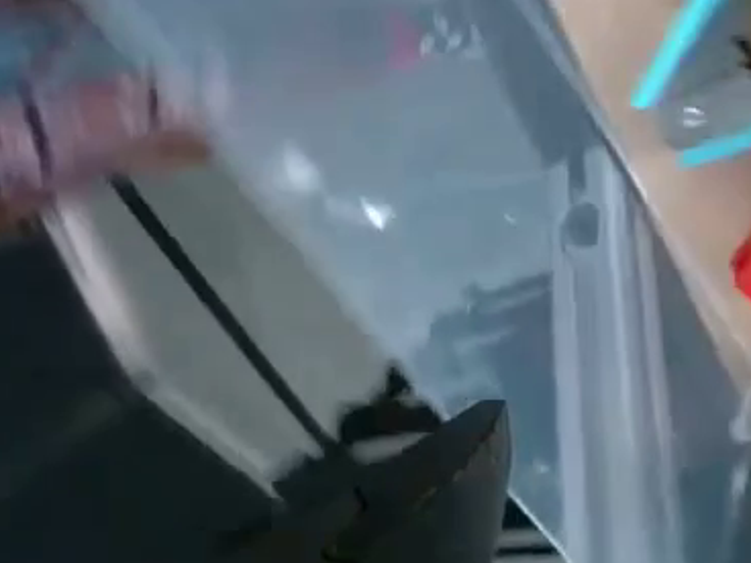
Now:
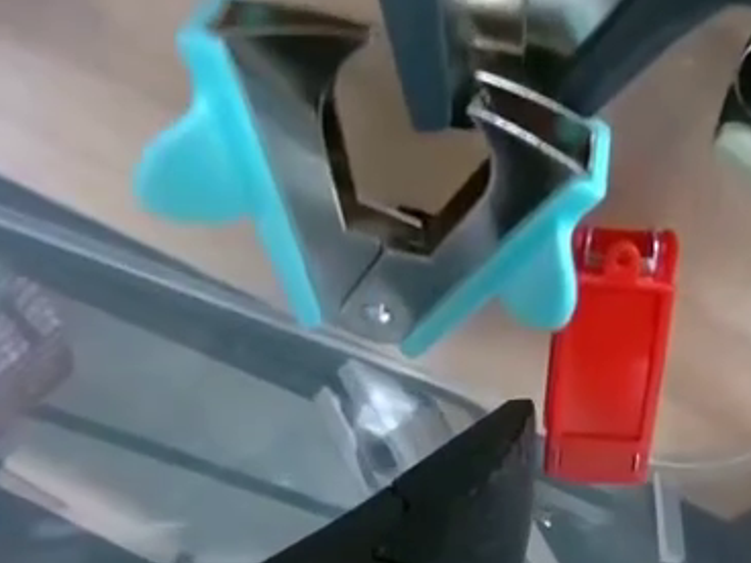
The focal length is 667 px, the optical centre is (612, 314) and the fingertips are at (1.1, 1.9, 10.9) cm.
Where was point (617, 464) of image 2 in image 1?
out of view
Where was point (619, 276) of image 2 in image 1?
out of view
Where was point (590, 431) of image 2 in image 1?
out of view
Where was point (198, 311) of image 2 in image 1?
[537, 61]
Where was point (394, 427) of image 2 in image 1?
[612, 209]
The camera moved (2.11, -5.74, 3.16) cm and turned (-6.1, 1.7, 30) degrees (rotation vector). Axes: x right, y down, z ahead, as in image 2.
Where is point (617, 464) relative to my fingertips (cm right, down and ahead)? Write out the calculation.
In image 1: out of view, so can't triangulate
Depth by eye ≈ 10.6 cm
Right of the camera = (x − centre x) × depth / focal length = (617 − 612) × 10.6 / 667 = 0.1 cm
Down from the camera = (y − centre y) × depth / focal length = (464 − 314) × 10.6 / 667 = 2.4 cm
From the fingertips = (right, down, depth) − fingertips = (0.1, 2.4, 10.6) − (1.1, 1.9, 10.9) = (-1.0, 0.5, -0.3) cm
Between the fingers? yes
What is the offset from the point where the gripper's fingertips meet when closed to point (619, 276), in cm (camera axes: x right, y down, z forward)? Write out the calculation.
In image 1: out of view, so can't triangulate
Depth by eye ≈ 9.6 cm
Right of the camera = (x − centre x) × depth / focal length = (619 − 612) × 9.6 / 667 = 0.1 cm
Down from the camera = (y − centre y) × depth / focal length = (276 − 314) × 9.6 / 667 = -0.5 cm
From the fingertips = (right, down, depth) − fingertips = (0.1, -0.5, 9.6) − (1.1, 1.9, 10.9) = (-1.0, -2.4, -1.3) cm
Between the fingers? no
